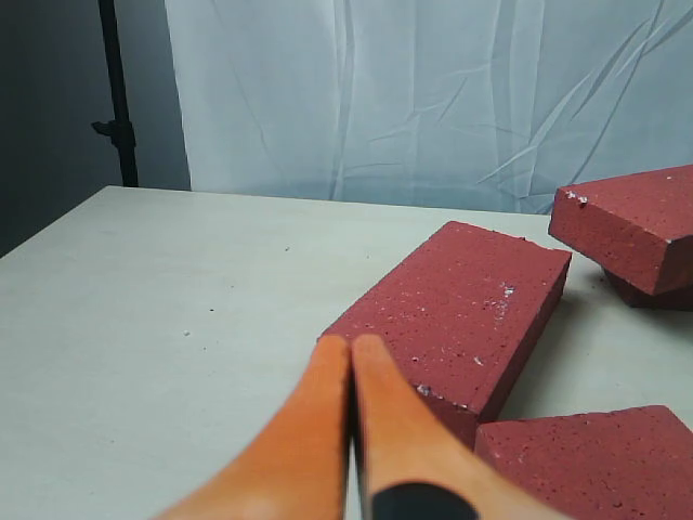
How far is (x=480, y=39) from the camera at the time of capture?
2.176ft

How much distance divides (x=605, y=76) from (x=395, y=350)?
504mm

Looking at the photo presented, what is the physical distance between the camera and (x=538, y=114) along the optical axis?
0.695 m

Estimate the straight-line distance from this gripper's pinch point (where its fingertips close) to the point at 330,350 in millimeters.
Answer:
17

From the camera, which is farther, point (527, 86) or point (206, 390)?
point (527, 86)

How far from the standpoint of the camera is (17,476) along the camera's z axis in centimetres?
32.7

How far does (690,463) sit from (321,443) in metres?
0.287

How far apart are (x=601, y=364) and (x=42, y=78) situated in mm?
825

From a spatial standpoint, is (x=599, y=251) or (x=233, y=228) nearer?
(x=599, y=251)

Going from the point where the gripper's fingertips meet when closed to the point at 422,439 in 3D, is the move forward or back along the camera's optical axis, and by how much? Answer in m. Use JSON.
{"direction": "back", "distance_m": 0.044}

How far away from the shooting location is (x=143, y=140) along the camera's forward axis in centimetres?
80.4

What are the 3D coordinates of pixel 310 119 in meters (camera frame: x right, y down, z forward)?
(-0.047, -0.159, 0.730)

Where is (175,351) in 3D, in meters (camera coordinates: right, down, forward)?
(-0.136, 0.094, 0.433)

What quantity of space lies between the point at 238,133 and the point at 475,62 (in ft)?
1.087

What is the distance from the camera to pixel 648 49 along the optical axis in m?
0.648

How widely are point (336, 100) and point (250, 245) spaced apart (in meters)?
0.244

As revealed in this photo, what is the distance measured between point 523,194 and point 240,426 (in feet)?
1.741

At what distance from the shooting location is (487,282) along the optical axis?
1.453ft

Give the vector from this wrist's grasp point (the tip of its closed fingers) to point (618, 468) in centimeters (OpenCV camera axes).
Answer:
(13.8, 8.7, 15.5)

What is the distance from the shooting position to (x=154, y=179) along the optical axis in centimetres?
83.2

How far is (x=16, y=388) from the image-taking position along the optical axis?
394mm

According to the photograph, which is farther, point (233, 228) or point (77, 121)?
point (77, 121)

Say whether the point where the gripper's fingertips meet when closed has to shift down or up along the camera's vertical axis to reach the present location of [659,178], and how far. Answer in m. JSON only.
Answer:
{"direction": "up", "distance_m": 0.089}

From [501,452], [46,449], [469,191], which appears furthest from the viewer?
[469,191]

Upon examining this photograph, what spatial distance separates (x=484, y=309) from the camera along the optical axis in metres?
0.406

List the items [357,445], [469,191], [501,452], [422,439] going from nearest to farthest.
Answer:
[422,439] → [357,445] → [501,452] → [469,191]

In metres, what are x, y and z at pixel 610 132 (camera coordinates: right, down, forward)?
(0.344, -0.133, 0.697)
